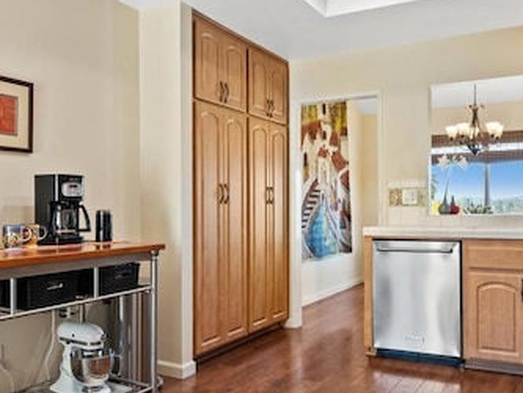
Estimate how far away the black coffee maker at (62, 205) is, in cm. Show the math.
Endpoints: (62, 174), (62, 244)
Actual size ≈ 35.8 cm
Size in pixels = 244 − 174 = 70 px
Focal length ≈ 530 px
Distance = focal length × actual size ÷ size in pixels = 530 × 35.8 ÷ 70 = 271.1 cm
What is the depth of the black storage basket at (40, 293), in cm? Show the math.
Endpoints: (1, 297), (78, 287)
Actual size ≈ 32.3 cm
Size in pixels = √((78 − 1)² + (297 − 287)²) = 78 px
Distance = focal length × actual size ÷ size in pixels = 530 × 32.3 ÷ 78 = 219.5 cm
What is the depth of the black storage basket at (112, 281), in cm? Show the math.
Endpoints: (77, 285), (139, 276)
Actual size ≈ 30.5 cm
Size in pixels = √((139 − 77)² + (285 − 276)²) = 63 px
Distance = focal length × actual size ÷ size in pixels = 530 × 30.5 ÷ 63 = 256.6 cm
